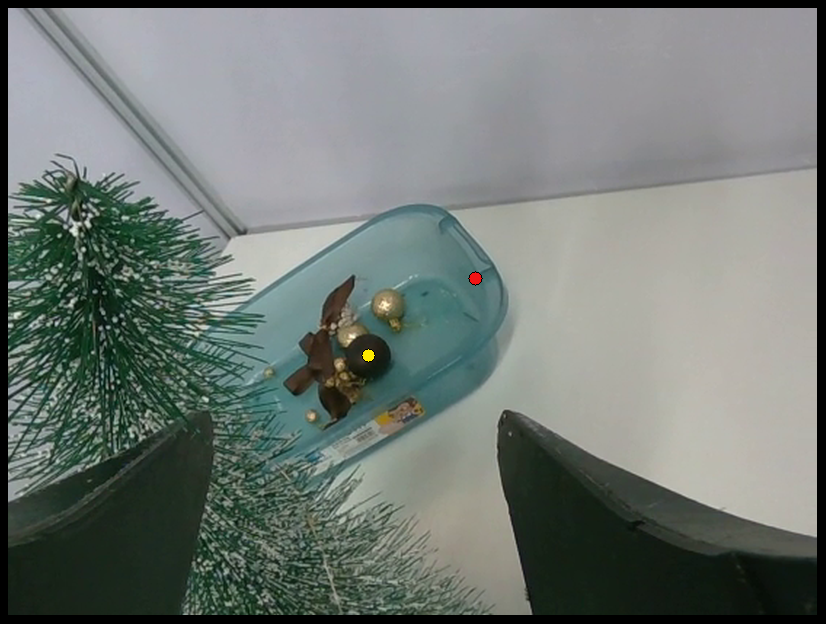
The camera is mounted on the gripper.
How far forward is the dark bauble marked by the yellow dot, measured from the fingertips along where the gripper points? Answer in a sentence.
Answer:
Along the gripper's pointing direction, the dark bauble marked by the yellow dot lies ahead of the fingertips by 291 millimetres.
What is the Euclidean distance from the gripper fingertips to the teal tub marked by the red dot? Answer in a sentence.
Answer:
Measured from the fingertips, the teal tub marked by the red dot is 398 millimetres away.
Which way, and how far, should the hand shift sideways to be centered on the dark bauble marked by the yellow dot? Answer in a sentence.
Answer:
The left-right offset of the dark bauble marked by the yellow dot with respect to the end effector is 12 millimetres right.
